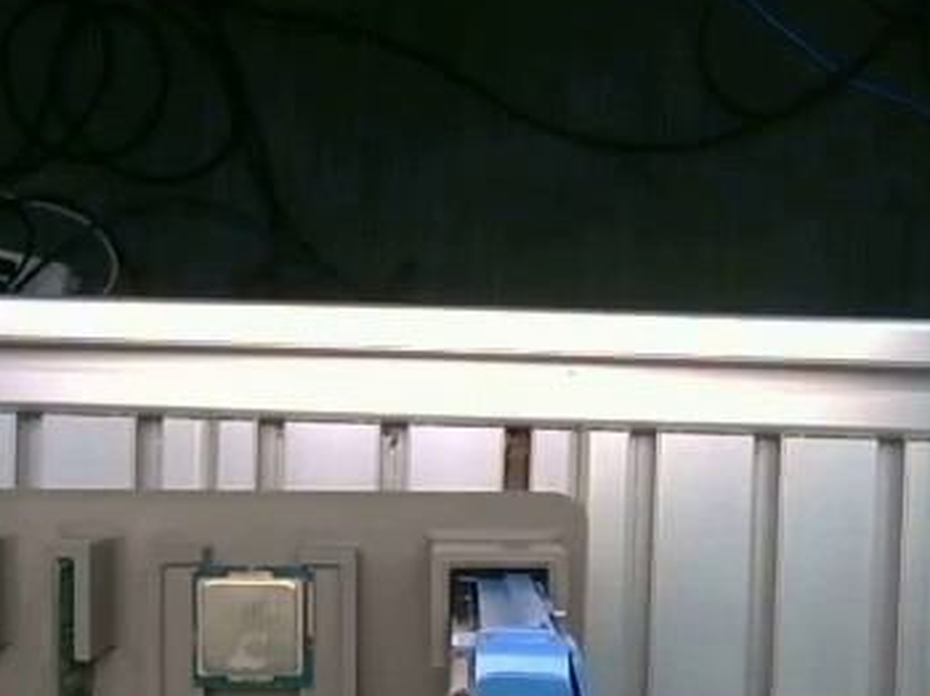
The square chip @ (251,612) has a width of 3.3 centimeters.
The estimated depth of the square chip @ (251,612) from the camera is 31.8 centimeters.
